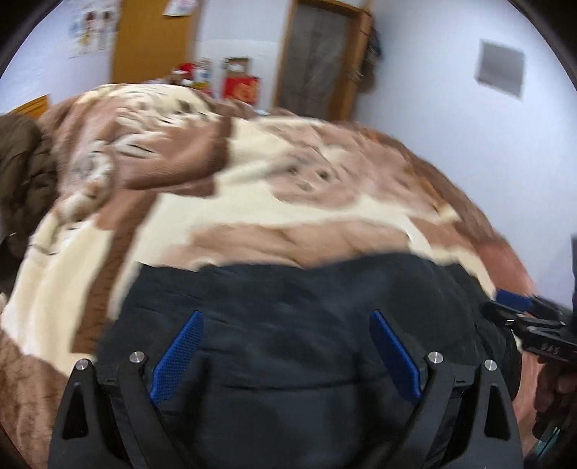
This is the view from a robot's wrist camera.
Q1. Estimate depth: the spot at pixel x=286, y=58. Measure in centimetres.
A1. 194.0 centimetres

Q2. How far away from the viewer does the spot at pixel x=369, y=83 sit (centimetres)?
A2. 184.8 centimetres

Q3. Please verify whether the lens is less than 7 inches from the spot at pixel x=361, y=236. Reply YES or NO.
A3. NO

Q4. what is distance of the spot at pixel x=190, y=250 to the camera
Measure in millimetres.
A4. 312 millimetres

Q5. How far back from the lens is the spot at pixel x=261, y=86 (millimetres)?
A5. 2032 millimetres

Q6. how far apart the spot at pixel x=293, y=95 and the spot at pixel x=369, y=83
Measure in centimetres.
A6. 99.2 centimetres

